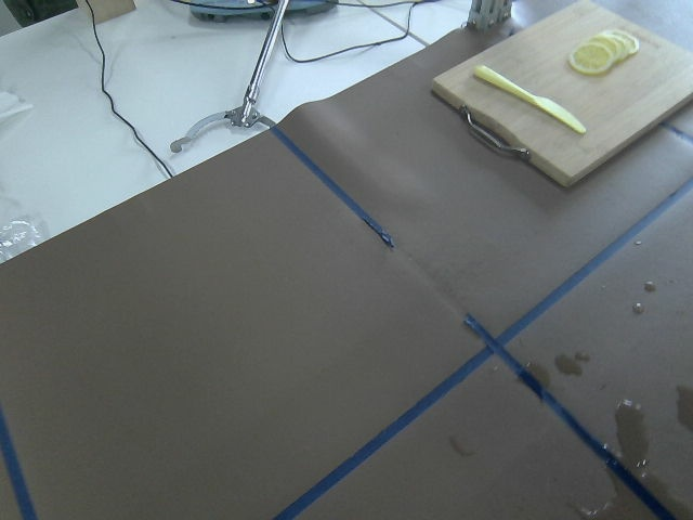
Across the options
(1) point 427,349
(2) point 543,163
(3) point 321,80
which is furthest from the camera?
(3) point 321,80

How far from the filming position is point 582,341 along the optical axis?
18.87 inches

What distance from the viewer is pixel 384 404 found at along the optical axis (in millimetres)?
449

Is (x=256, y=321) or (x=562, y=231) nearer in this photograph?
(x=256, y=321)

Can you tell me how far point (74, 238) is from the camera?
0.565 metres

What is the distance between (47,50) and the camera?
3.167ft

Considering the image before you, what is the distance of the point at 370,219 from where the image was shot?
572 millimetres

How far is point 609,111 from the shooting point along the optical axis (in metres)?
0.644

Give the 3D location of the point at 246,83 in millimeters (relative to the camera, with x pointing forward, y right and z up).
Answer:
(887, -177, 315)

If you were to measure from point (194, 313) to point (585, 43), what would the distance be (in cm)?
64.2

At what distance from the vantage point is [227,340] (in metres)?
0.489

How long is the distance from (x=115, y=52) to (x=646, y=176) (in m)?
0.920

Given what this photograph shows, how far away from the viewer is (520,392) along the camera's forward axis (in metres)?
0.452

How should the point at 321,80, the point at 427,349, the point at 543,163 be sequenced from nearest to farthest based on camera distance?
1. the point at 427,349
2. the point at 543,163
3. the point at 321,80

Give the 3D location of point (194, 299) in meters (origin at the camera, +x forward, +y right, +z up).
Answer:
(0.517, -0.157, -0.038)

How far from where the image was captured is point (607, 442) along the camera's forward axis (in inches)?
16.73

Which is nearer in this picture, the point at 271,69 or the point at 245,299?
the point at 245,299

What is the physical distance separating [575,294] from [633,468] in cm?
16.8

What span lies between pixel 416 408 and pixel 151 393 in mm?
241

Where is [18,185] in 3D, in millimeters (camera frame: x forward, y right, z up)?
(758, -495, 116)

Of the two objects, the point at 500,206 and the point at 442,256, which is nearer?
the point at 442,256

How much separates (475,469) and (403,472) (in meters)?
0.060

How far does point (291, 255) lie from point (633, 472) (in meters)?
0.371
